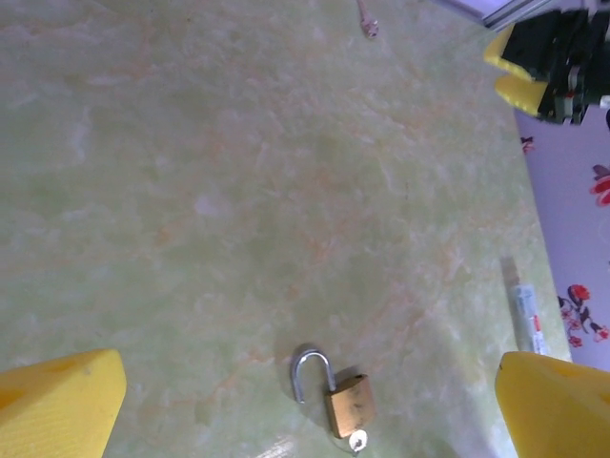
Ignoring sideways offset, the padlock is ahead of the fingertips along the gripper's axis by 14.5 cm.
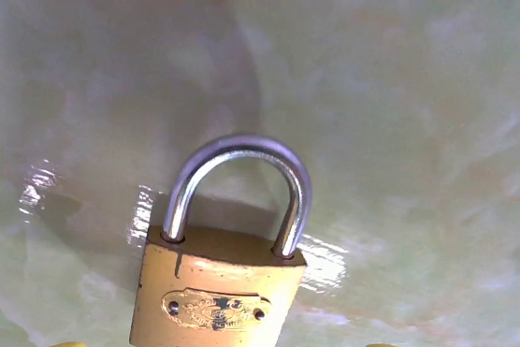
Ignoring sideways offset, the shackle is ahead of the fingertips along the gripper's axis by 2.2 cm.
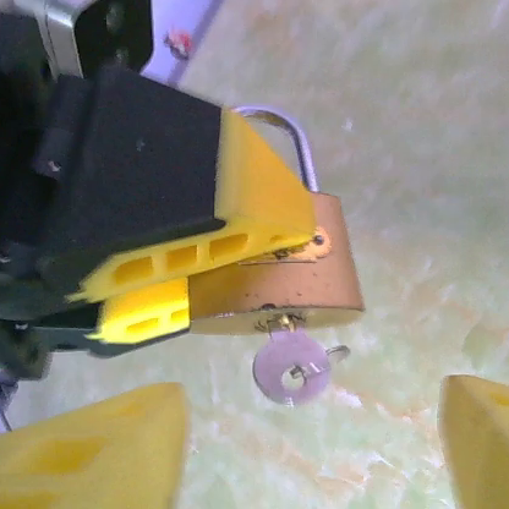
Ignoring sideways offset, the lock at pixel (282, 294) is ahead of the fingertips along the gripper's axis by 3.6 cm.
